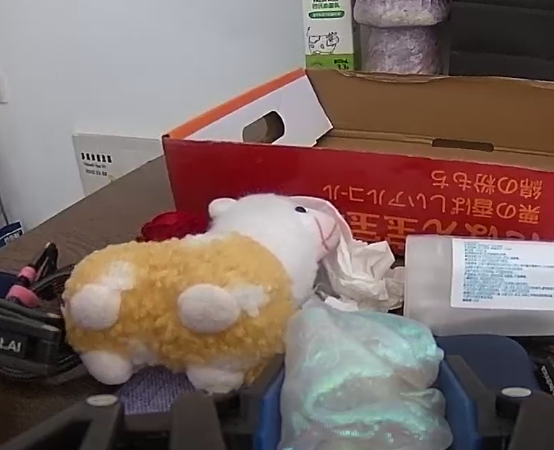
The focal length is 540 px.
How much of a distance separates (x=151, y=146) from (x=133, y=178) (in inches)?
27.33

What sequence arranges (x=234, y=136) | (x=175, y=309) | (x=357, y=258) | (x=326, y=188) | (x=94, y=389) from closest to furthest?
(x=175, y=309)
(x=94, y=389)
(x=357, y=258)
(x=326, y=188)
(x=234, y=136)

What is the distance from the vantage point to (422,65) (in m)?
0.69

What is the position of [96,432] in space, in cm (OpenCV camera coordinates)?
(-3.0, 3.3, 8.0)

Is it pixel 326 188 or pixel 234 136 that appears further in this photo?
pixel 234 136

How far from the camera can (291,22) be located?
2.844 feet

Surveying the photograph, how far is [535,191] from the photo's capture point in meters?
0.25

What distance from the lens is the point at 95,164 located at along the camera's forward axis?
4.345ft

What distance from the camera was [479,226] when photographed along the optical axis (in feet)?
0.91

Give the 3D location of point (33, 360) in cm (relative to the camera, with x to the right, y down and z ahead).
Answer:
(-9.7, 5.1, 19.0)

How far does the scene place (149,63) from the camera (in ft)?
3.56

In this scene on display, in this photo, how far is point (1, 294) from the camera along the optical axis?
29.8cm

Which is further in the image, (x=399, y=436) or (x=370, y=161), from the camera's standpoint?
(x=370, y=161)

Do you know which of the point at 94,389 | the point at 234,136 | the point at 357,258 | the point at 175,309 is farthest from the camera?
the point at 234,136

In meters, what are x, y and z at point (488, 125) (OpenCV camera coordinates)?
(0.193, -0.094, 0.464)

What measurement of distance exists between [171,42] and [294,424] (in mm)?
1028

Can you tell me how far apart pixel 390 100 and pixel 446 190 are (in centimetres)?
24.7

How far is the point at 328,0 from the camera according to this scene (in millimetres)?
712

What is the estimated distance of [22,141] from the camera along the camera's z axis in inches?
58.92

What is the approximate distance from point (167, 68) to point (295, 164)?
0.84 meters

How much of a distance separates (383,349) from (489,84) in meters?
0.40

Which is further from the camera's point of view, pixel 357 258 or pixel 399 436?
pixel 357 258
